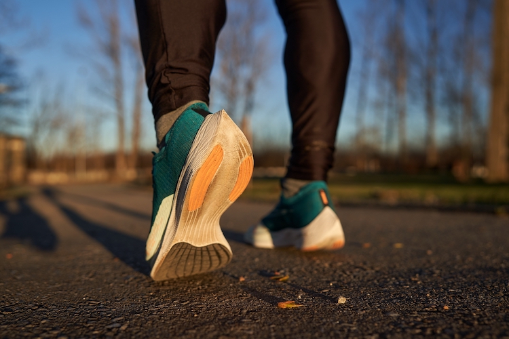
The physical width of the teal running shoe @ 195,192 comes out to 4.6 inches.
The teal running shoe @ 195,192 lies at roughly 33.1 inches from the camera.
